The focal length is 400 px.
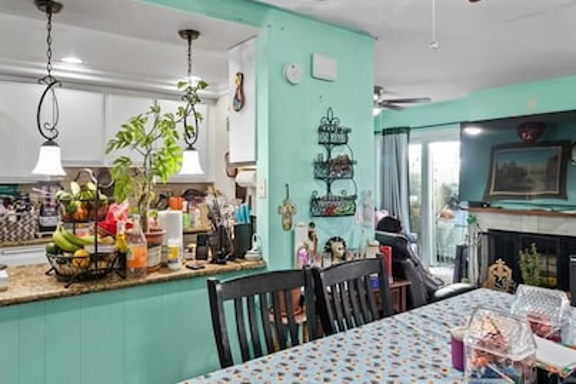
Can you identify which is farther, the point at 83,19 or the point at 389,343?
the point at 83,19

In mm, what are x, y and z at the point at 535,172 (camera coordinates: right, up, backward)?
(2551, 209, -4262)

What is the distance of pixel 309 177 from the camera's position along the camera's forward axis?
8.56ft

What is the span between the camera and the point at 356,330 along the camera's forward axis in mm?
1578

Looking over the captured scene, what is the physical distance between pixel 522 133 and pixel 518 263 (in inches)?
54.6

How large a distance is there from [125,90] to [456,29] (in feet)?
10.4

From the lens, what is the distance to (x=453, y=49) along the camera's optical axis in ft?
10.6

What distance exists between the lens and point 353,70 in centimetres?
285

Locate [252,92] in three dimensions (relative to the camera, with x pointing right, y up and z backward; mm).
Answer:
(-229, 631, -2522)

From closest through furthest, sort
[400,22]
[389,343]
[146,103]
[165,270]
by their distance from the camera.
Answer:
[389,343] → [165,270] → [400,22] → [146,103]

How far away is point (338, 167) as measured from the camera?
2.65 m

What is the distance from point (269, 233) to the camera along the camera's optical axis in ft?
7.94

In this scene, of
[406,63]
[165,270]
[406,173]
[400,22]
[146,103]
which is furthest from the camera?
[406,173]

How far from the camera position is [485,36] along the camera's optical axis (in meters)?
2.97

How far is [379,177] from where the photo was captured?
19.6ft

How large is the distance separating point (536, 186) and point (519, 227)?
1.61 ft

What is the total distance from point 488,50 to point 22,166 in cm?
412

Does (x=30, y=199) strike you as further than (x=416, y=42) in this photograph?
Yes

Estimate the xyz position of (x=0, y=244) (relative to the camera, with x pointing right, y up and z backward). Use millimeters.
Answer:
(-2368, -434, -3239)

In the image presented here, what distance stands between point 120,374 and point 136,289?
1.35 ft

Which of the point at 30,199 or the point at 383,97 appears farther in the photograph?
the point at 383,97

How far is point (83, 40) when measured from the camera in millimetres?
3054

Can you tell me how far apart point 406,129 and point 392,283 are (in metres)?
3.17
